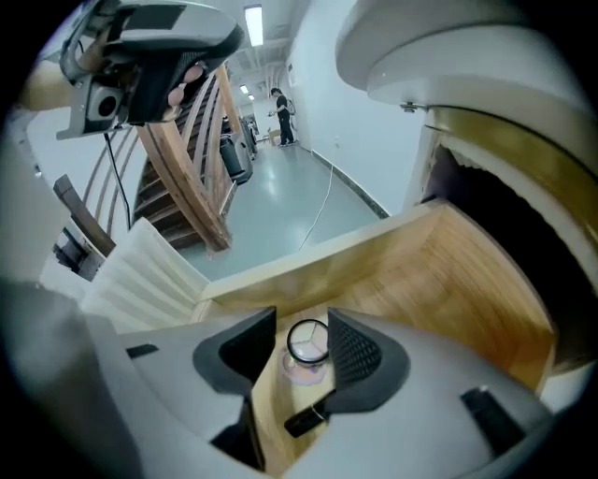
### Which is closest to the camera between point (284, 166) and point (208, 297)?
Point (208, 297).

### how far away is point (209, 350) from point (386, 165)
1097mm.

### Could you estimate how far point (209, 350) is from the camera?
46mm.

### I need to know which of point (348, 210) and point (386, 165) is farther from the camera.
Point (348, 210).

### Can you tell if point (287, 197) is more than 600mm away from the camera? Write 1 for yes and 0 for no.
1

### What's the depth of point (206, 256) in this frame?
1007mm.

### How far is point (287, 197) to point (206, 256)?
947mm.

